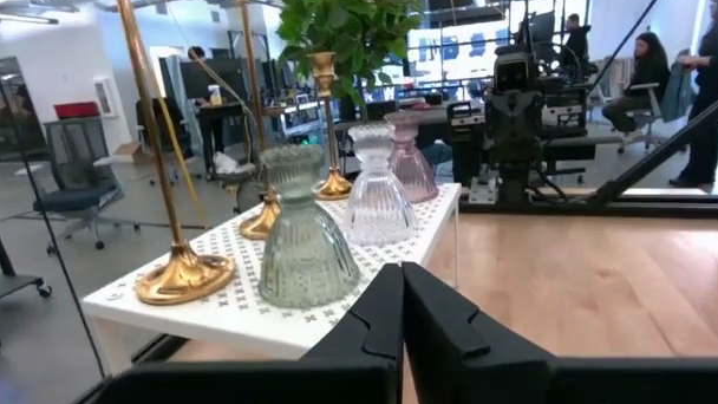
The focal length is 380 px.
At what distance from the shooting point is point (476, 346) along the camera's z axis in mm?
60

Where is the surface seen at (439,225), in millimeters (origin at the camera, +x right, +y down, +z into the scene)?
(73, 21, 346)

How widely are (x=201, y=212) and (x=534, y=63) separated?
3.291 meters

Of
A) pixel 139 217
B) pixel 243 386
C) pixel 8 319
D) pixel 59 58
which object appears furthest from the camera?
pixel 59 58

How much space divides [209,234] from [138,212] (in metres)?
3.886

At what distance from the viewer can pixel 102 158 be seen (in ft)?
10.700

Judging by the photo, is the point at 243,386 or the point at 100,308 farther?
the point at 100,308

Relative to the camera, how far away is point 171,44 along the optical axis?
4.598 meters

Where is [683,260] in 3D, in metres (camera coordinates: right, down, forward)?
(0.435, 0.079, 0.503)

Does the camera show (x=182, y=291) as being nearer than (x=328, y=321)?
No

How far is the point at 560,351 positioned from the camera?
1.192ft

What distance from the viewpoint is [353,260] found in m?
0.262

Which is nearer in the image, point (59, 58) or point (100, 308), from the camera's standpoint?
point (100, 308)

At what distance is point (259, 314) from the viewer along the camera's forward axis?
227mm

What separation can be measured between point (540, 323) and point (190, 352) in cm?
38.2

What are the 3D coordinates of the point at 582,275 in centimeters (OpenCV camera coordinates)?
(29.1, 9.6, 49.0)

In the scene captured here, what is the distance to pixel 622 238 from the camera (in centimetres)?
58.4

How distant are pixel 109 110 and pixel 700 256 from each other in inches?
226.97

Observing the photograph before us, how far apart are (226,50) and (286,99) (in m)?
0.926

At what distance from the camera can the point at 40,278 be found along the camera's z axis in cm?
236.1

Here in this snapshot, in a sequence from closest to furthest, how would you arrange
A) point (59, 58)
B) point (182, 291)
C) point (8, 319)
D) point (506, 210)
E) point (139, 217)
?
point (182, 291), point (506, 210), point (8, 319), point (139, 217), point (59, 58)

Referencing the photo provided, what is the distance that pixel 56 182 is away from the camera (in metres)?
3.312

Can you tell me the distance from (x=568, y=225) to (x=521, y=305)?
0.279m
